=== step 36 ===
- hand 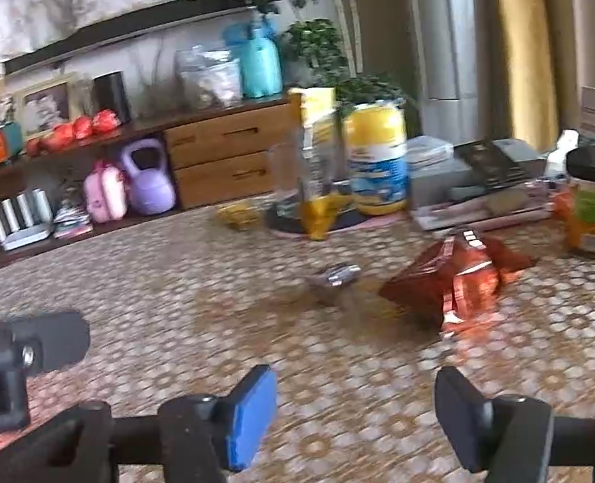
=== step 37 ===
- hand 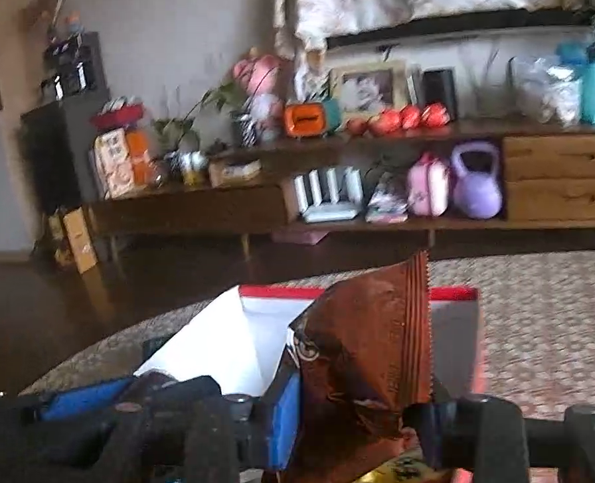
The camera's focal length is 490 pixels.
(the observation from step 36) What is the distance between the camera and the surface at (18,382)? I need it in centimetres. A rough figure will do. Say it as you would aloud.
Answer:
Eleven centimetres.
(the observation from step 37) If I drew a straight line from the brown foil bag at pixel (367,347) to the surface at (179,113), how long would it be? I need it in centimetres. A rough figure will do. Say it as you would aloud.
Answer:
Two hundred thirty-seven centimetres.
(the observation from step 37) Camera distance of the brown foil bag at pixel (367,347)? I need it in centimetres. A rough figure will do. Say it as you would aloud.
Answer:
Twelve centimetres.
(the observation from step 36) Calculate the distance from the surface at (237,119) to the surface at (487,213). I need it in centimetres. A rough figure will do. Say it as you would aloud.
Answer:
One hundred twenty centimetres.
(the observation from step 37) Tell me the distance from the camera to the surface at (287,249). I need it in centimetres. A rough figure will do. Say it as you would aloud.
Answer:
Two hundred six centimetres.
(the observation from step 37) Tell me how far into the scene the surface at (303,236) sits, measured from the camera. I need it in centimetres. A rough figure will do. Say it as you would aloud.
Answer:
Two hundred six centimetres.
